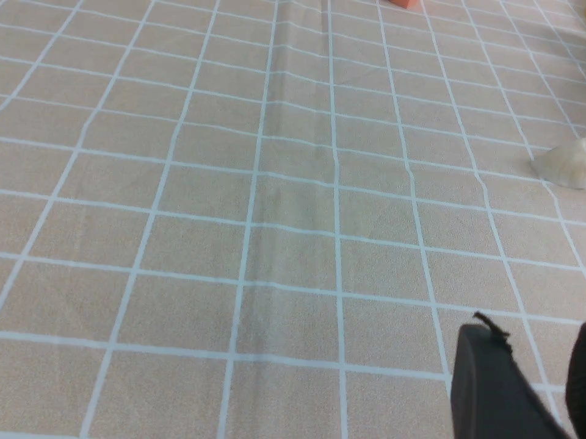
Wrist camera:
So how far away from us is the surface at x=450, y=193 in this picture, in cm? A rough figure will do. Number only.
36
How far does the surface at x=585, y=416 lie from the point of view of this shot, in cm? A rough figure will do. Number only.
10
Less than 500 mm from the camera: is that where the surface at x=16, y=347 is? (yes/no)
yes
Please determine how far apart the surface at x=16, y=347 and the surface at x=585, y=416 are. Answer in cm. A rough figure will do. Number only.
21
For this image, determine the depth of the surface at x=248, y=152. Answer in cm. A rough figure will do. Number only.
35
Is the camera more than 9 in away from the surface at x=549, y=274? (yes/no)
yes
